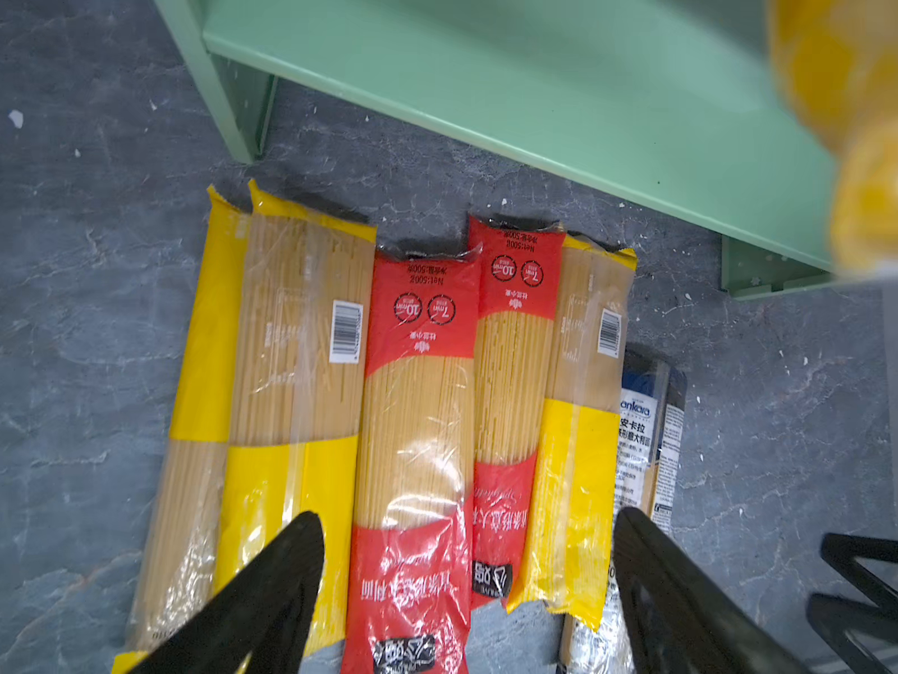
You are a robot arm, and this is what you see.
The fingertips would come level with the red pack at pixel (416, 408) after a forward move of 14.8 cm.
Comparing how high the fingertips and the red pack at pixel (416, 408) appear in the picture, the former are lower.
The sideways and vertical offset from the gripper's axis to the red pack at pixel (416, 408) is 3.7 cm left and 8.0 cm down.
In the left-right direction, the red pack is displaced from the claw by 3.7 cm left.
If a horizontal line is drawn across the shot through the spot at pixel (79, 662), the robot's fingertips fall above it.
